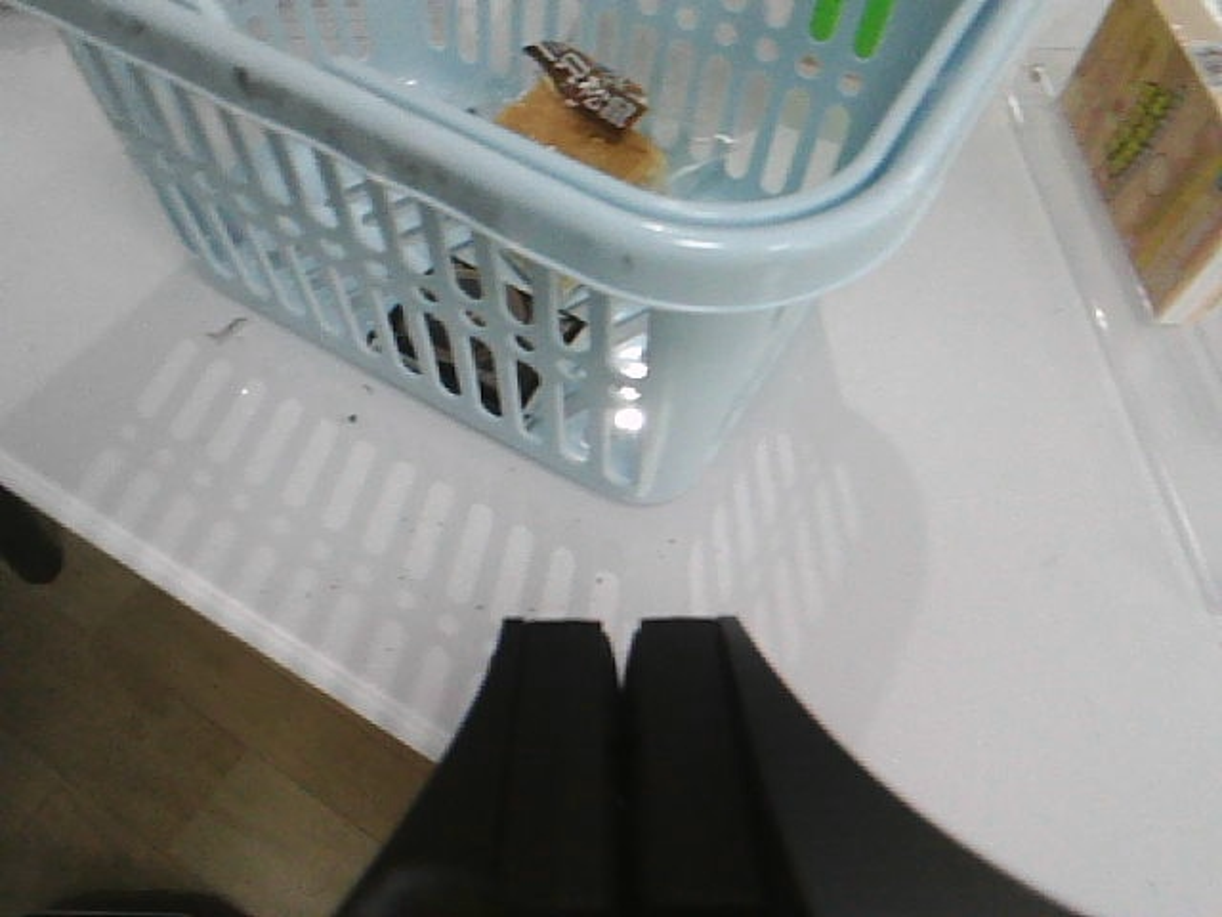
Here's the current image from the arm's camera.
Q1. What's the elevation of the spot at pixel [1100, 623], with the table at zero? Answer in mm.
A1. 0

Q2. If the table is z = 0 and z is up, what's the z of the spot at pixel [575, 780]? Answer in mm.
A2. 252

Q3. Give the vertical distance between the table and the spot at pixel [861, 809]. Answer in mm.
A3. 258

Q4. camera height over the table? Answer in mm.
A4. 337

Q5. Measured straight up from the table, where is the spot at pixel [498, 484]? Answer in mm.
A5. 0

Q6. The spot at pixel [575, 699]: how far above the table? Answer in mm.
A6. 243

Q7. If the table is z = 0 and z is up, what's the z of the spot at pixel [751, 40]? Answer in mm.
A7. 94

